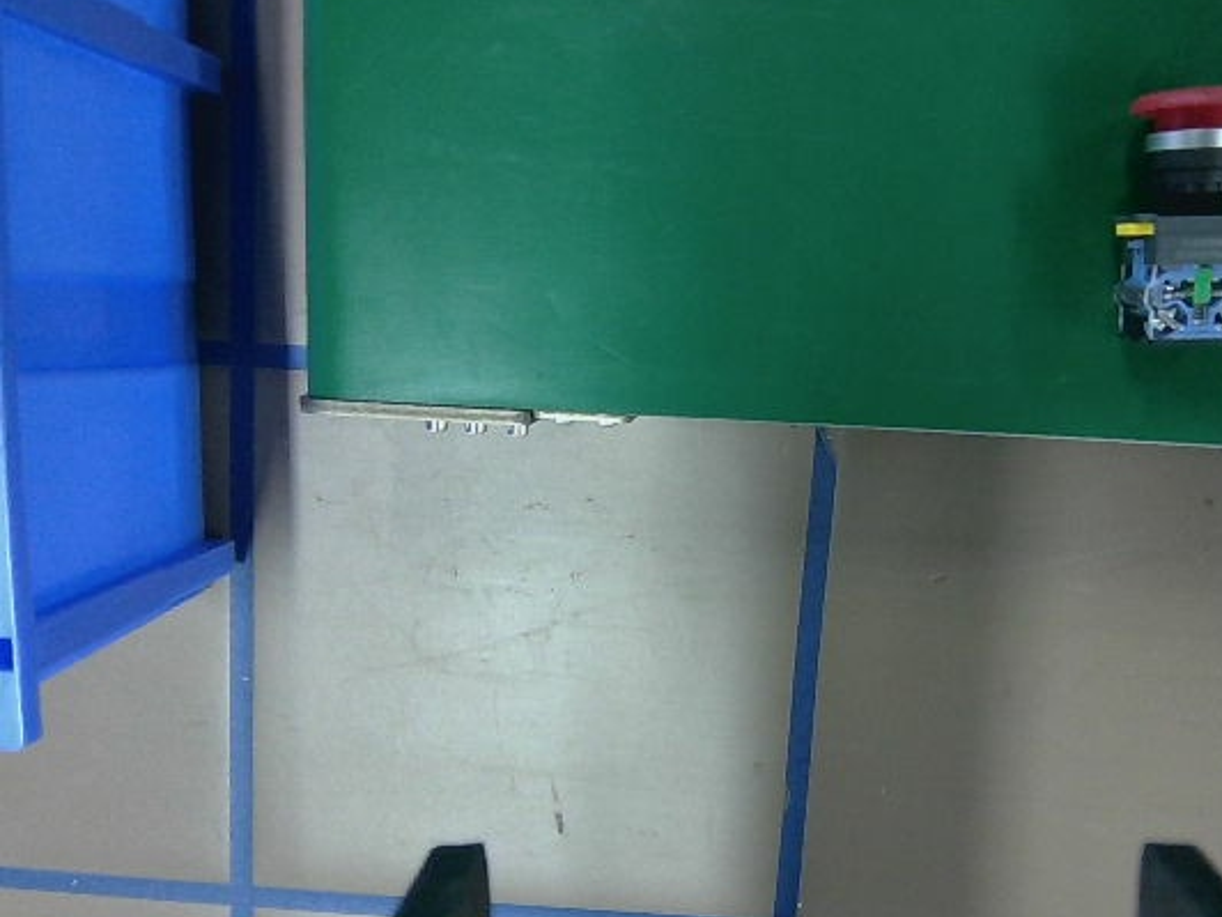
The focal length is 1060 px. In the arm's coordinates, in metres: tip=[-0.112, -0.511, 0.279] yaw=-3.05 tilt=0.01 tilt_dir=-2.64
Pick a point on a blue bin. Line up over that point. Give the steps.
Blue bin: pixel (104, 548)
Spot straight below the gripper: (771, 544)
Gap right in the picture ≈ -0.230 m
Gap up in the picture ≈ 0.016 m
Picture right, in the arm's axes = (cos(yaw), sin(yaw)) = (cos(-3.05), sin(-3.05)) = (-0.996, -0.091)
Picture up, in the arm's axes = (-sin(yaw), cos(yaw)) = (0.091, -0.996)
Move = gap right * picture right + gap up * picture up = -0.230 * (-0.996, -0.091) + 0.016 * (0.091, -0.996) = (0.231, 0.005) m
Goal = tip + move = (-0.112, -0.511) + (0.231, 0.005) = (0.119, -0.506) m
Distance to move = sqrt(0.231^2 + 0.005^2) = 0.231 m
Lined up before moving (within 0.02 m)? 0.231 >= 0.02, so no
